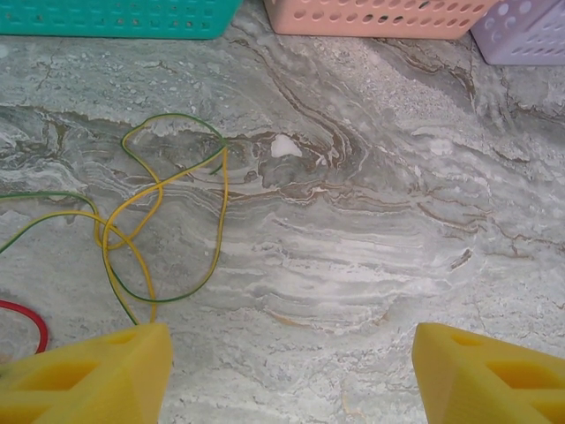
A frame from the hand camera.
From the hand's current position, the pink basket at x=438, y=19 is to the right.
Of the purple basket at x=521, y=31 and the teal basket at x=189, y=19, the one the claw is nearest to is the teal basket.
Along where the gripper points, the separation between its tips and the pink basket at x=438, y=19 is 10 inches.
Relative to where the jaws point in the wrist view, the pink basket at x=438, y=19 is 4 inches up.
